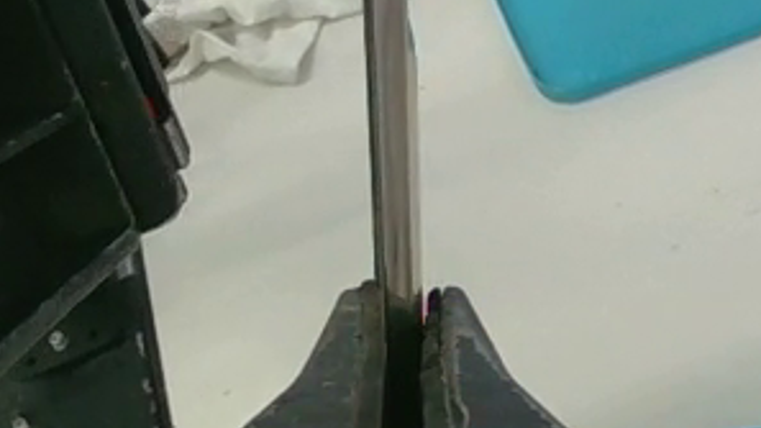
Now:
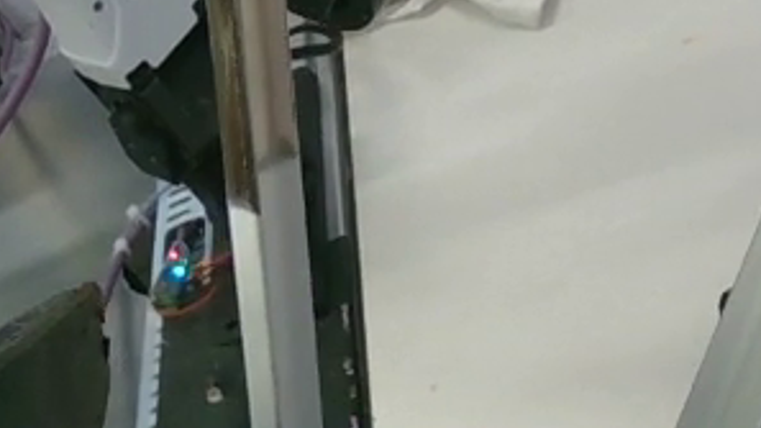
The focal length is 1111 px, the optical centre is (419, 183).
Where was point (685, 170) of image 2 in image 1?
[428, 193]
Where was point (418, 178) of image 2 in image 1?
[197, 219]
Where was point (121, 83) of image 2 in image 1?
out of view
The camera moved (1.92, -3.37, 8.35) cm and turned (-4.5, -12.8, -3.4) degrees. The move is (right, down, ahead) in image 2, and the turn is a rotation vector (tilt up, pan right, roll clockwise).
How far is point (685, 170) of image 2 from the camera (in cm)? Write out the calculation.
Same point in image 1: (428, 193)
Lens distortion: small
Without the rotation = (428, 193) rotated by (4.5, 12.8, 3.4) degrees = (683, 112)
Disparity in y = 112 - 170 = -58 px
Pixels from centre = 112 - 183 = -71 px
Depth = (focal length * move down - pixels from centre * move ahead) / disparity = (1111 * (-3.37) - (-71) * 8.35) / (-58) = (-3744.07 - (-592.85)) / (-58) = -3151.22 / (-58) = 54.3 cm
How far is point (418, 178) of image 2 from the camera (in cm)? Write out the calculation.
Same point in image 1: (197, 219)
Lens distortion: small
Without the rotation = (197, 219) rotated by (4.5, 12.8, 3.4) degrees = (449, 126)
Disparity in y = 126 - 178 = -52 px
Pixels from centre = 126 - 183 = -57 px
Depth = (focal length * move down - pixels from centre * move ahead) / disparity = (1111 * (-3.37) - (-57) * 8.35) / (-52) = (-3744.07 - (-475.95)) / (-52) = -3268.12 / (-52) = 62.8 cm
